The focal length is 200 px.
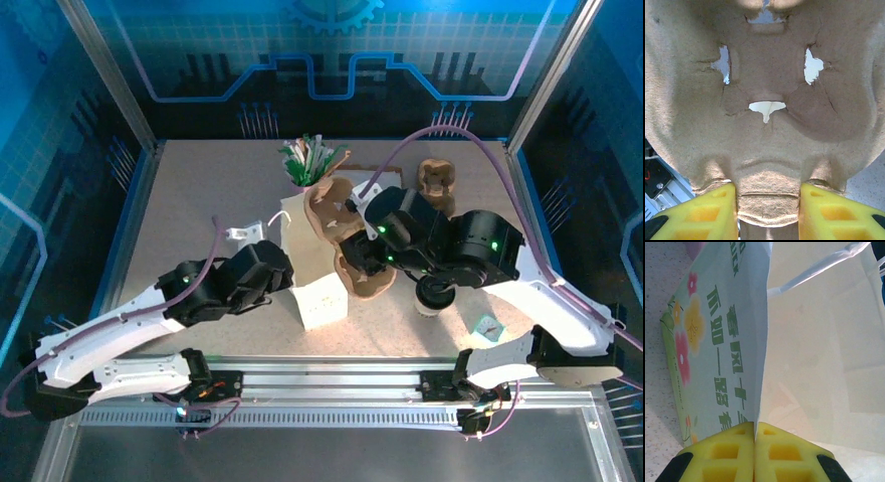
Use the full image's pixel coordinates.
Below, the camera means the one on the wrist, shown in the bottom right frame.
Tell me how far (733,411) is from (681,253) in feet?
1.14

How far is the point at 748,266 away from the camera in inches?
3.50

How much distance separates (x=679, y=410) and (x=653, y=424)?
48 mm

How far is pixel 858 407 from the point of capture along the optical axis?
1.334ft

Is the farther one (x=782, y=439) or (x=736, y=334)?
(x=736, y=334)

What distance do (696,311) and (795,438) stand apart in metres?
0.13

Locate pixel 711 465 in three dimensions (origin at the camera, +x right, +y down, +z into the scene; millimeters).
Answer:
(-16, 31, 57)

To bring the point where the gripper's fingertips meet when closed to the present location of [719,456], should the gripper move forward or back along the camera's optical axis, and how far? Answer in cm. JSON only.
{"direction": "back", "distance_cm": 2.2}

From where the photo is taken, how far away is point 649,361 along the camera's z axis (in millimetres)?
283

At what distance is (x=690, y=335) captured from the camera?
7.07 inches

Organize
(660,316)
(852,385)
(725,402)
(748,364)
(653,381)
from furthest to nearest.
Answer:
(852,385) > (660,316) > (653,381) > (725,402) > (748,364)

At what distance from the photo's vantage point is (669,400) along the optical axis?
28.9 centimetres

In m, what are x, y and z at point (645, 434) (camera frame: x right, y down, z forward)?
(-0.171, 0.103, 0.264)

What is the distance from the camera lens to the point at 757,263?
0.08 metres

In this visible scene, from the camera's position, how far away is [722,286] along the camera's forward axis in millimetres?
114

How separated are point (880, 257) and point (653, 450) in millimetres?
934

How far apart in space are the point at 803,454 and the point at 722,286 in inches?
3.87

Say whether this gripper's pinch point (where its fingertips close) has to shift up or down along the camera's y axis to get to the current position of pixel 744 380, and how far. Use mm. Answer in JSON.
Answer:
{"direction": "up", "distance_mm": 25}

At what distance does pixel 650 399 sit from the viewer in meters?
0.28

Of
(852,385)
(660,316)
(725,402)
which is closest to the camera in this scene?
(725,402)

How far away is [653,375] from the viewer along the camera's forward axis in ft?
0.93

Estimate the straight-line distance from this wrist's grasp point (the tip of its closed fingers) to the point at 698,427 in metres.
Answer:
0.12

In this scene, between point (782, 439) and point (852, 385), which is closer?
point (782, 439)

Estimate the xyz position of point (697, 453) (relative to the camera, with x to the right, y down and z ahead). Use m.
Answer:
(-0.022, 0.030, 0.062)

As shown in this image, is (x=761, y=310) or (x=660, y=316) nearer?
(x=761, y=310)

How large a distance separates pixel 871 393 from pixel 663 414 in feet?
1.27

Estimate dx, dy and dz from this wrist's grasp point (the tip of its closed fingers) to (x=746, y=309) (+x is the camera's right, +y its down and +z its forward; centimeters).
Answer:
(-0.4, -6.0, 0.1)
